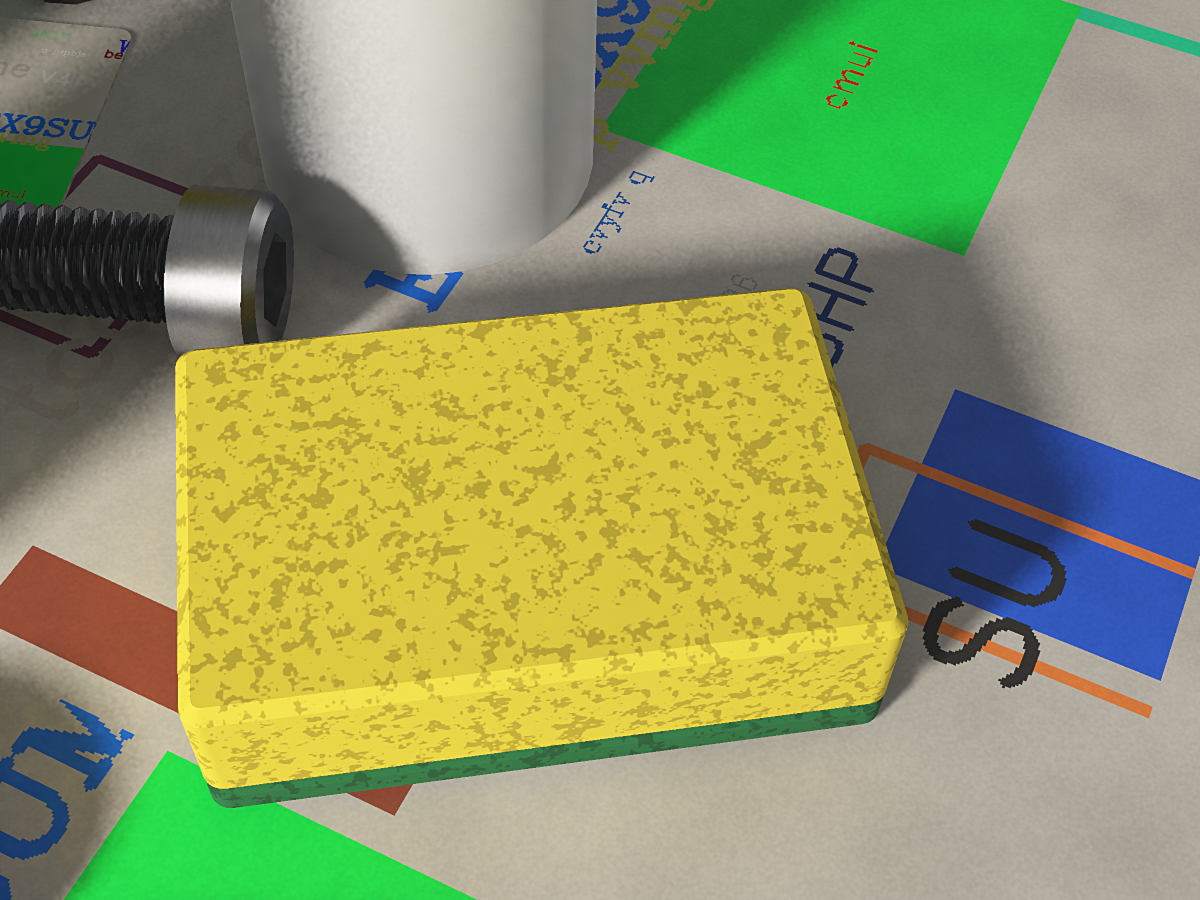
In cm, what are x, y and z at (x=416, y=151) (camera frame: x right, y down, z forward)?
(-3.2, -5.2, 29.0)

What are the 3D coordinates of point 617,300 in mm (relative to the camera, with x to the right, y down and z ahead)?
(3, -28, 314)

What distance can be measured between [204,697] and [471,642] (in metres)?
0.038

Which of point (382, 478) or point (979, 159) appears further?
point (979, 159)

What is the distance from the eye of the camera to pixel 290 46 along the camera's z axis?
0.914 feet

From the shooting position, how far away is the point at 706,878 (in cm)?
24.7

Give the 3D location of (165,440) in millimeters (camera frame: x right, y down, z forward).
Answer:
(-77, -2, 292)

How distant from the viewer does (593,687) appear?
23.7cm

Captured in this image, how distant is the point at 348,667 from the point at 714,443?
66mm

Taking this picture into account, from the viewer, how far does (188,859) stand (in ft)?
0.810

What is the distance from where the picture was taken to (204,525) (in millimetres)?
246

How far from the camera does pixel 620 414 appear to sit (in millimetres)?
260

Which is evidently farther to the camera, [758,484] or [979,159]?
[979,159]

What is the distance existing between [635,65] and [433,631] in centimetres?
16.1

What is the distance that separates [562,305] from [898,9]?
0.114 meters

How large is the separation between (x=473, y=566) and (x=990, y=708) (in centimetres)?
8.7

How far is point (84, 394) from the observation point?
0.976 feet

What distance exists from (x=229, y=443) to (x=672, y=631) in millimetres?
75

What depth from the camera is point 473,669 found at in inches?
9.17

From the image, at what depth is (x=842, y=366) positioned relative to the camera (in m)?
0.305
